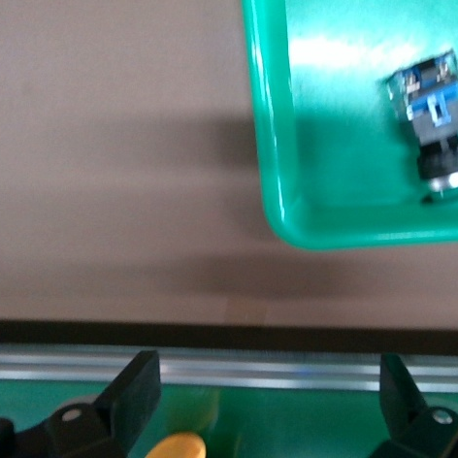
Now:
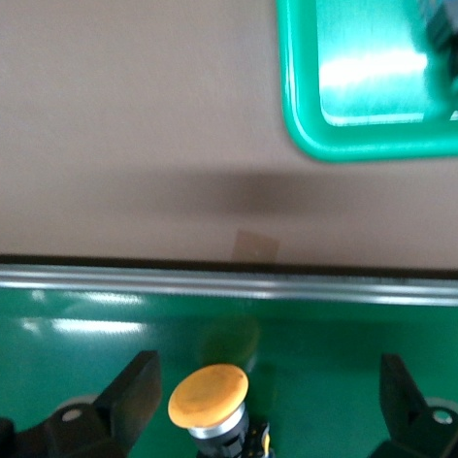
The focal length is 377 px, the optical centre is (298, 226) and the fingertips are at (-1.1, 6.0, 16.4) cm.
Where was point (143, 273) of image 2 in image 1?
[122, 352]
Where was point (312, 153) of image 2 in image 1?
[294, 242]
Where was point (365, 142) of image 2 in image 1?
[344, 232]
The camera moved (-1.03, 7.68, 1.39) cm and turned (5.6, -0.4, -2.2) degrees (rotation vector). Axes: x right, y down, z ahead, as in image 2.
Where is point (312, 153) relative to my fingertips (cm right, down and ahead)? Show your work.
Match in image 1: (294, 242)
Lens distortion: small
With the camera's turn undone = (294, 242) rotated by (-5.6, 0.4, 2.2) degrees = (295, 279)
Shift in y = 279 - 153 = 126 px
Pixels from centre = 279 - 226 = 53 px
Depth = (focal length * move down - pixels from centre * move ahead) / shift = (377 * 7.68 - 53 * 1.39) / 126 = (2895.36 - 73.67) / 126 = 2821.69 / 126 = 22.4 cm
Right of the camera = (x - centre x) * depth / focal length = (312 - 298) * 22.4 / 377 = 0.8 cm
Down from the camera = (y - centre y) * depth / focal length = (153 - 226) * 22.4 / 377 = -4.3 cm
Offset = (right, down, depth) - fingertips = (0.8, -4.3, 22.4) - (-1.1, 6.0, 16.4) = (1.9, -10.3, 6.0) cm
Between the fingers? no
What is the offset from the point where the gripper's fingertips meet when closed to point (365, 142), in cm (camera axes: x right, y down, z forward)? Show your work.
Match in image 1: (344, 232)
Lens distortion: small
With the camera's turn undone = (344, 232) rotated by (-5.6, 0.4, 2.2) degrees = (346, 271)
Shift in y = 271 - 142 = 129 px
Pixels from centre = 271 - 226 = 45 px
Depth = (focal length * move down - pixels from centre * move ahead) / shift = (377 * 7.68 - 45 * 1.39) / 129 = (2895.36 - 62.55) / 129 = 2832.81 / 129 = 22.0 cm
Right of the camera = (x - centre x) * depth / focal length = (365 - 298) * 22.0 / 377 = 3.9 cm
Down from the camera = (y - centre y) * depth / focal length = (142 - 226) * 22.0 / 377 = -4.9 cm
Offset = (right, down, depth) - fingertips = (3.9, -4.9, 22.0) - (-1.1, 6.0, 16.4) = (5.0, -10.9, 5.6) cm
Between the fingers? no
